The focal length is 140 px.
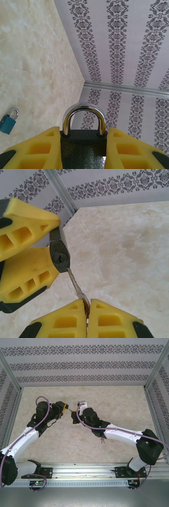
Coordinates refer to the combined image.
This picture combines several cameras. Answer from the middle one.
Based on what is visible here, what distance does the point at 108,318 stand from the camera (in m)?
0.071

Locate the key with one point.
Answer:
(73, 279)

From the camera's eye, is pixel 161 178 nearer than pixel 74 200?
Yes

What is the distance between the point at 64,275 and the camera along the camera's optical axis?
1.466ft

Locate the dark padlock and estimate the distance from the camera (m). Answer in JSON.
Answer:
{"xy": [58, 249], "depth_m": 0.097}

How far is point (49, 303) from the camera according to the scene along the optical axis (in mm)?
399

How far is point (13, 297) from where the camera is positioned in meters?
0.107

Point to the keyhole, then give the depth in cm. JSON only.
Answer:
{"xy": [59, 259], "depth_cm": 10.2}

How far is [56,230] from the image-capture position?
101 mm

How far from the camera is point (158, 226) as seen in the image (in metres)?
0.400

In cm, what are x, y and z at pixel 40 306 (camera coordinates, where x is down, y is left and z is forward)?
(15.7, 13.2, 40.9)

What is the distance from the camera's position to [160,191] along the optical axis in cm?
46.1

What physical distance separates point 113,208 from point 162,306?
42.2cm

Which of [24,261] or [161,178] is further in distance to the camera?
[161,178]

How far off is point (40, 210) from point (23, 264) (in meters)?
0.047

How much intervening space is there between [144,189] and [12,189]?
0.502 metres

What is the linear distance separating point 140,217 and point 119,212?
0.316ft

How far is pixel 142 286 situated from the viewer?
309mm

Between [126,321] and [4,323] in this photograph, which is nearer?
[126,321]

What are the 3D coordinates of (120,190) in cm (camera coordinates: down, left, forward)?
(-24.6, -14.0, 54.1)
